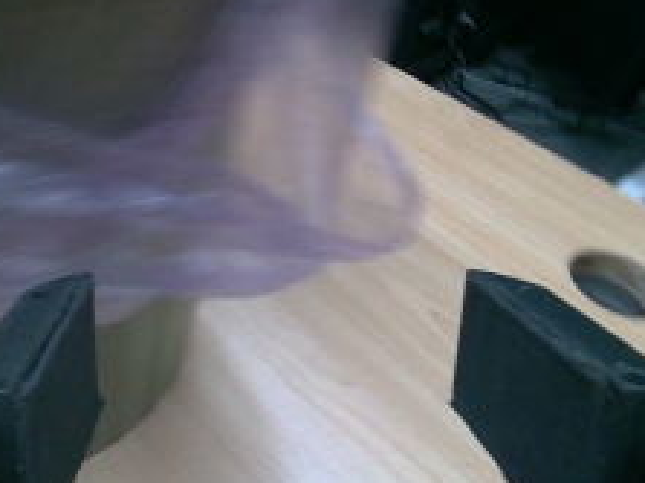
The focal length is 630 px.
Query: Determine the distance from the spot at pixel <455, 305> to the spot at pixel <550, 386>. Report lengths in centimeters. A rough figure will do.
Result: around 24 centimeters
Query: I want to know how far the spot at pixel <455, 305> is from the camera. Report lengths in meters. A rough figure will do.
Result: around 0.31 meters
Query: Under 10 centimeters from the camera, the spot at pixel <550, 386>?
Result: yep
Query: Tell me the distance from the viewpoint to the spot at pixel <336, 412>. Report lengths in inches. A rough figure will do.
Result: around 10 inches
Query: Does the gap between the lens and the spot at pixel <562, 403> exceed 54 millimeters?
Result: yep
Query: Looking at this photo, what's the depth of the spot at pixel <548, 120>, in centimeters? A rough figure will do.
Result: around 187 centimeters
